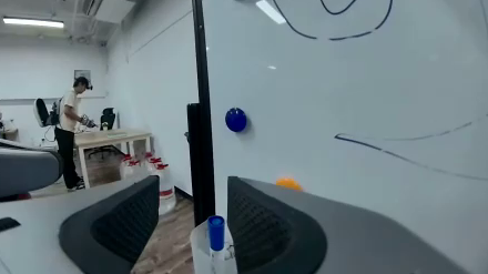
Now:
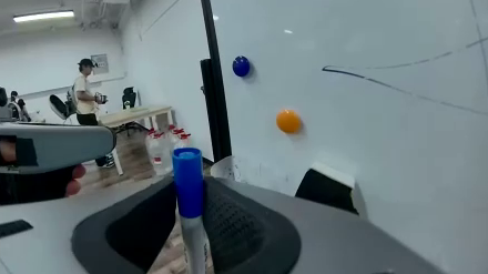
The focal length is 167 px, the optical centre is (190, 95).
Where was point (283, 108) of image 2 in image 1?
[282, 175]
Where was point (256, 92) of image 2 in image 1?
[251, 150]
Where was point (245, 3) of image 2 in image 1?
[246, 47]
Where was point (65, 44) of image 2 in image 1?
[51, 54]
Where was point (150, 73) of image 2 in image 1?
[132, 97]
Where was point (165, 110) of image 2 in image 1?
[144, 136]
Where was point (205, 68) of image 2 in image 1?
[192, 113]
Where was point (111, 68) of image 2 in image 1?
[94, 86]
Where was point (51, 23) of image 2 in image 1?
[40, 31]
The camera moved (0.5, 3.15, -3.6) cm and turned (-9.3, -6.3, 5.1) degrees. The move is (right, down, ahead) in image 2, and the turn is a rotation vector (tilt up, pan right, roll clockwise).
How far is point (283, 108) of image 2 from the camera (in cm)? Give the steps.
Match in image 1: (282, 175)
Lens distortion: too large to triangulate
Depth ≈ 19.2 cm
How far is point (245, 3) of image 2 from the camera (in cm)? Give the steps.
Match in image 1: (246, 47)
Lens distortion: too large to triangulate
Depth ≈ 20.6 cm
